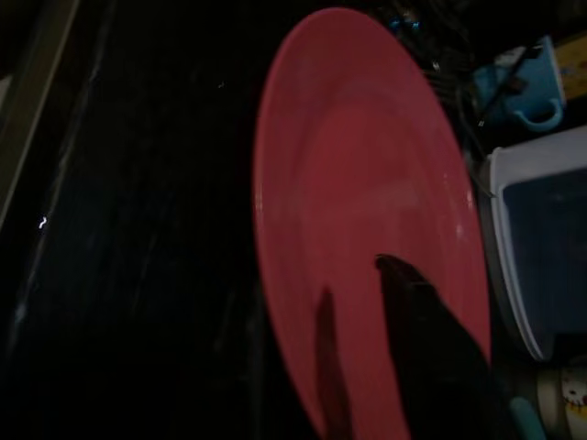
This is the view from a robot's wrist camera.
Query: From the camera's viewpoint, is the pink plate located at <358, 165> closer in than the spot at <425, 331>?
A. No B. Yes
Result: A
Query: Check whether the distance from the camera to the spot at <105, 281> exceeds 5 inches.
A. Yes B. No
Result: B
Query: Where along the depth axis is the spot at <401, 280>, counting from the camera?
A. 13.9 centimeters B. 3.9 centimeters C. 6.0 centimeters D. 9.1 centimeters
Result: D
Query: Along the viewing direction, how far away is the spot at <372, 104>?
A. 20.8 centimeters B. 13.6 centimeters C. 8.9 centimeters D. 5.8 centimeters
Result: A
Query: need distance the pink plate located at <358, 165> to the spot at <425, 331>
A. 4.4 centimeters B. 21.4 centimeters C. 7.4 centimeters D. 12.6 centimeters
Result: D
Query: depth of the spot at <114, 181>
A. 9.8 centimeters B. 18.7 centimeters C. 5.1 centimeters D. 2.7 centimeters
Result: A
